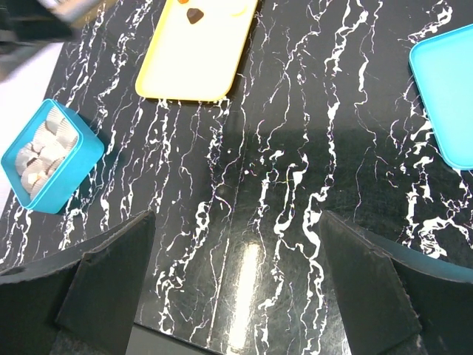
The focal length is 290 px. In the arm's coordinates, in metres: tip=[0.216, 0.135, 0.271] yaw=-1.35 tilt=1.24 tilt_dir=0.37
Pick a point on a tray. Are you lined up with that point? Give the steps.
Tray: pixel (440, 59)
Where the gripper would land if lowered vertically: (320, 255)
Offset right in the picture ≈ 0.183 m
Offset up in the picture ≈ 0.242 m
Picture right, in the arm's axes = (cos(yaw), sin(yaw)) = (cos(-1.35), sin(-1.35)) = (0.219, -0.976)
Picture up, in the arm's axes = (-sin(yaw), cos(yaw)) = (0.976, 0.219)
Move = offset right * picture right + offset up * picture up = 0.183 * (0.219, -0.976) + 0.242 * (0.976, 0.219) = (0.276, -0.126) m
Goal = tip + move = (0.216, 0.135) + (0.276, -0.126) = (0.492, 0.009) m
Length of the move = sqrt(0.276^2 + (-0.126)^2) = 0.303 m
Lined up (within 0.02 m)? 0.303 >= 0.02, so no
